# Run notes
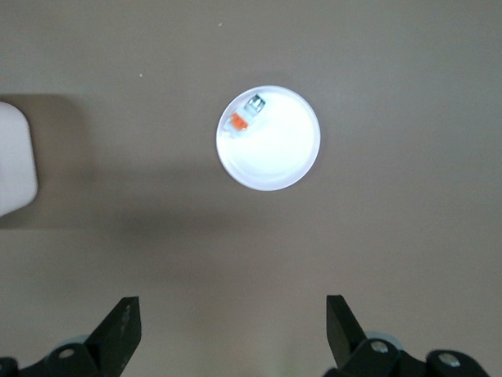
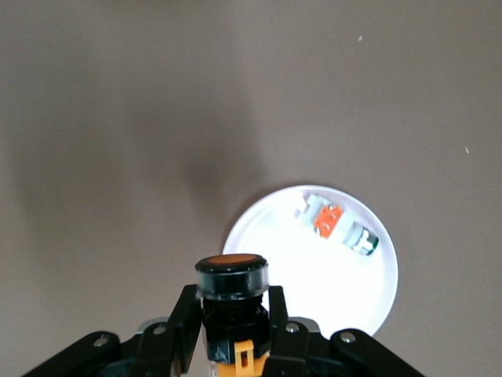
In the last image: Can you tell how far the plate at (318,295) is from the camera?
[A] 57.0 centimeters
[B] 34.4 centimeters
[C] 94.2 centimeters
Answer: B
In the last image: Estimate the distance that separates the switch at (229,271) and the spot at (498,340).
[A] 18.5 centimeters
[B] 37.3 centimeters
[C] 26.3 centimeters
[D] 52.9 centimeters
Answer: B
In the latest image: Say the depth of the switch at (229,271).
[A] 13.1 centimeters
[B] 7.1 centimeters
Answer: A
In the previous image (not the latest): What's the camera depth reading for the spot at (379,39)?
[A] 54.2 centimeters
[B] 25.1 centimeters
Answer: A
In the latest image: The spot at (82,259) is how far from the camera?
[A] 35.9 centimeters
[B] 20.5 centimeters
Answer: A
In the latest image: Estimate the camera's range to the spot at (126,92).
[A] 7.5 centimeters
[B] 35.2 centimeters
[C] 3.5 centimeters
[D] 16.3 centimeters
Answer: B
